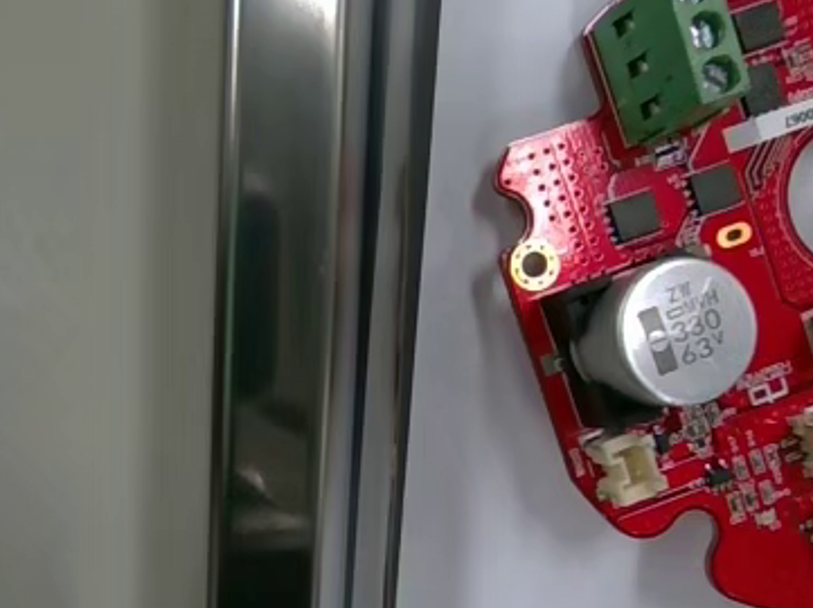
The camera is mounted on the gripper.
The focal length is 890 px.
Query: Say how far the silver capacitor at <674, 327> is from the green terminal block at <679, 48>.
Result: 3.1 cm
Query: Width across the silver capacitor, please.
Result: 1.7 cm
